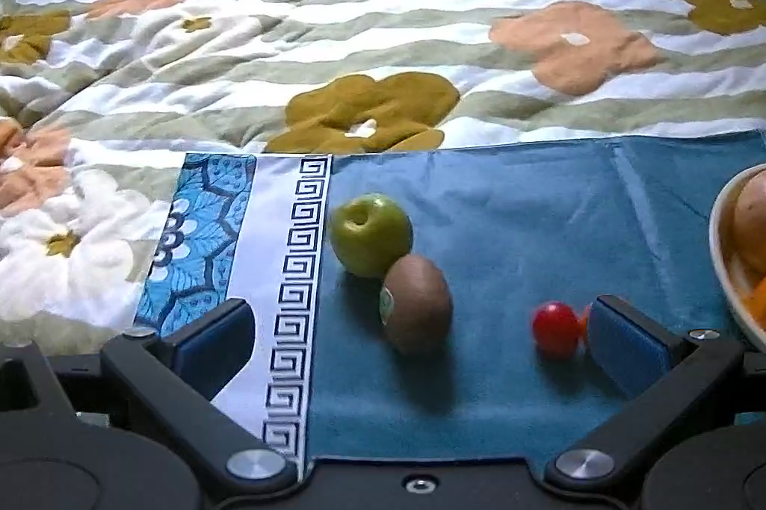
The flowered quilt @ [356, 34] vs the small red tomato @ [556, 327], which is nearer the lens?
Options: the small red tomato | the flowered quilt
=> the small red tomato
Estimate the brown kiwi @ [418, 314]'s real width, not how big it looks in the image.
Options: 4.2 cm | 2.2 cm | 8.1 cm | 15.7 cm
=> 4.2 cm
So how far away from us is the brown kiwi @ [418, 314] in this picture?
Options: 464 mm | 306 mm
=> 306 mm
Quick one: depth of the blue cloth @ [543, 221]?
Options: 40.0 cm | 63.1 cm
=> 40.0 cm
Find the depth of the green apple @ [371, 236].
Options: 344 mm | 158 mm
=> 344 mm
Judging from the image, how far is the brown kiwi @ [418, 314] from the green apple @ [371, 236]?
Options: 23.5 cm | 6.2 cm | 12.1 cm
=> 6.2 cm
